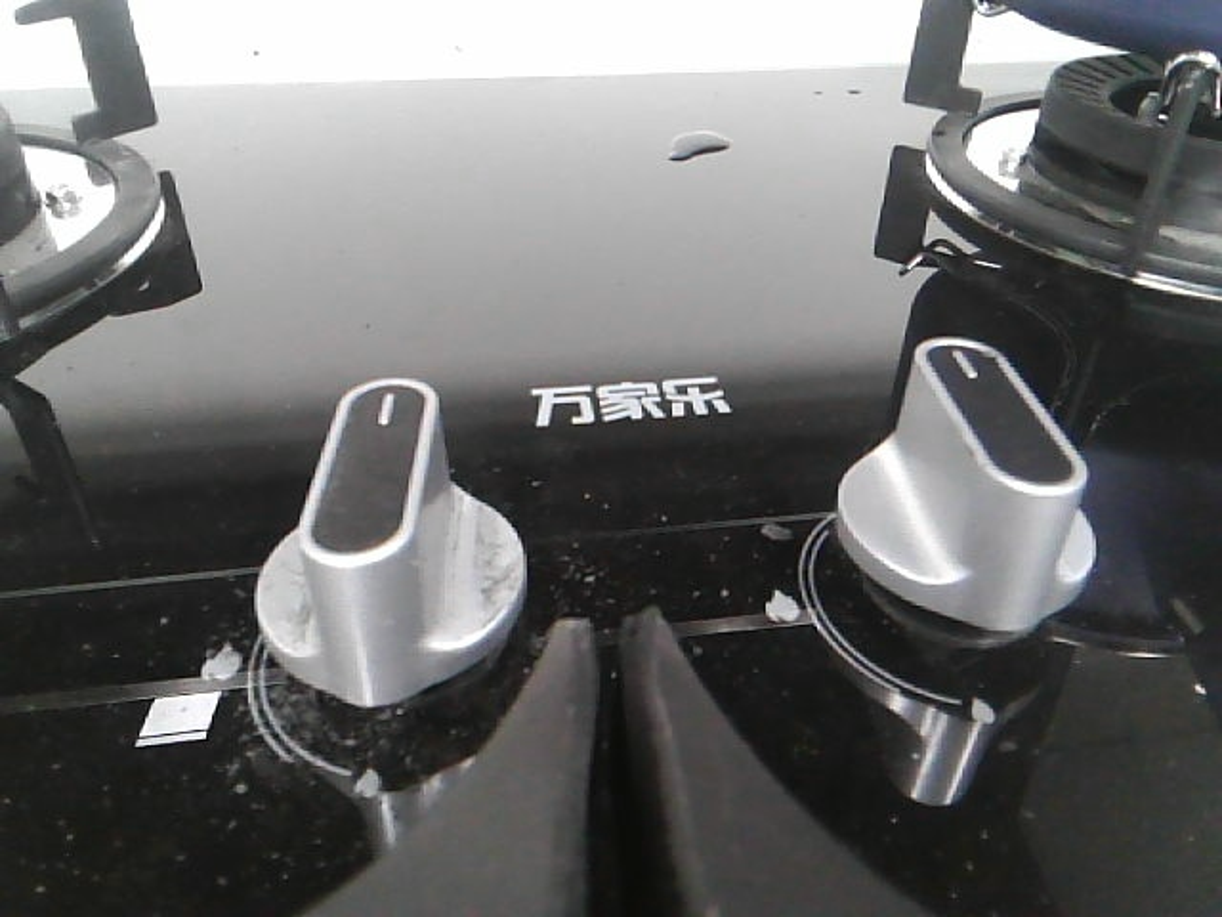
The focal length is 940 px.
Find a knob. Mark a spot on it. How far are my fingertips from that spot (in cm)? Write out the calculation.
Where the fingertips would meet: at (609, 687), depth ≈ 11.6 cm
Knob: at (392, 591), depth ≈ 13.0 cm
Ahead = object depth - fingertip depth = 13.0 - 11.6 = 1.4 cm
Right of the fingertips ≈ -3.0 cm
Down from the fingertips ≈ -0.9 cm
Straight-line distance = √(ahead² + right² + down²) = √(1.4² + (-3.0)² + (-0.9)²) = 3.4 cm
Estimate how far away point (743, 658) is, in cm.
16.9
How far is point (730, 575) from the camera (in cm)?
18.6
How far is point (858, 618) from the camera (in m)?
0.176
